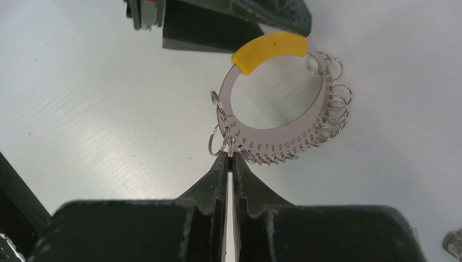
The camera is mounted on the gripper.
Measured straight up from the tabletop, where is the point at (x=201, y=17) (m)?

It's 0.062 metres up.

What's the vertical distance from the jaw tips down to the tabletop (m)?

The tips are 0.070 metres up.

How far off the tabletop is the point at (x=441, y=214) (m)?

It's 0.000 metres up.

